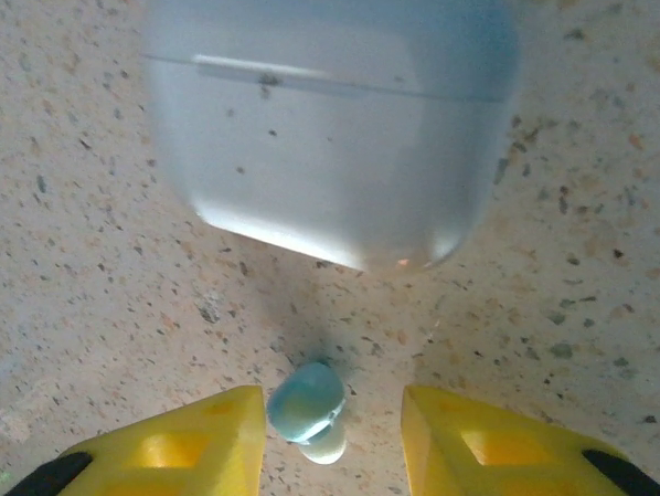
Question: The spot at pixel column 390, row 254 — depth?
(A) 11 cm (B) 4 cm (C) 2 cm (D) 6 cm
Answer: D

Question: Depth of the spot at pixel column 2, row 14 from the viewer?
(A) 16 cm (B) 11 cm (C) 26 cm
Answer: B

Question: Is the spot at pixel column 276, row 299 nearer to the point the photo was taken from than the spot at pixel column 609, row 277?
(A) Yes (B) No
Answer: B

